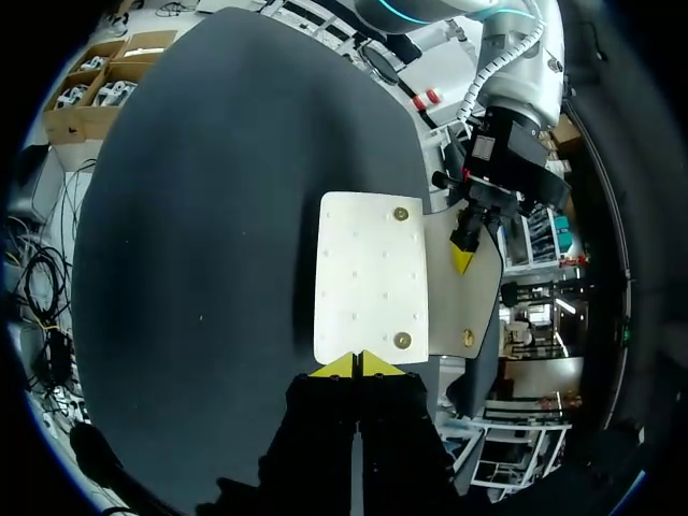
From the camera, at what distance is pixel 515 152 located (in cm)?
14.6

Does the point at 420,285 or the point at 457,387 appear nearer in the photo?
the point at 420,285

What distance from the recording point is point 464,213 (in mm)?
217

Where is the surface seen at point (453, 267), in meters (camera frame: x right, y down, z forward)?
(0.118, 0.000, 0.262)

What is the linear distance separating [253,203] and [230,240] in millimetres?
52

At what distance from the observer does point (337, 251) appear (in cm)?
25.3

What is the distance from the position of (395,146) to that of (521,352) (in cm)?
551.2

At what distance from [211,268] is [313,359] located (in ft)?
0.549

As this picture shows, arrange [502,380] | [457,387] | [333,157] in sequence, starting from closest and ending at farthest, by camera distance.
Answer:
[333,157]
[457,387]
[502,380]

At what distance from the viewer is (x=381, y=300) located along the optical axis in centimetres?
24.5

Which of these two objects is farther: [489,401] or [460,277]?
[489,401]

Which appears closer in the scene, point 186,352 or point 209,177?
point 186,352

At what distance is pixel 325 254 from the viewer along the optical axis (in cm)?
25.0

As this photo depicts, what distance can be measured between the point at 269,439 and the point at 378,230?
291 millimetres

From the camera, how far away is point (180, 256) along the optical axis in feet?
0.560

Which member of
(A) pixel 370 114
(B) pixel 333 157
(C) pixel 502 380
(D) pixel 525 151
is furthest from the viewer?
(C) pixel 502 380

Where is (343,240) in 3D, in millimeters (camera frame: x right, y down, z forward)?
(-15, -30, 256)

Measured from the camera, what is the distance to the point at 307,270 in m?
0.285

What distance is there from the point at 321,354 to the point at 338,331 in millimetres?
30

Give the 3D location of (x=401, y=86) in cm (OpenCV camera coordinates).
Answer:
(66.3, -270.0, 255.7)

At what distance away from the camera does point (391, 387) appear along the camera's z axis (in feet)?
0.234

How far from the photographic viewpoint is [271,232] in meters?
0.252

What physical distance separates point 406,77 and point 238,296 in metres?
3.596
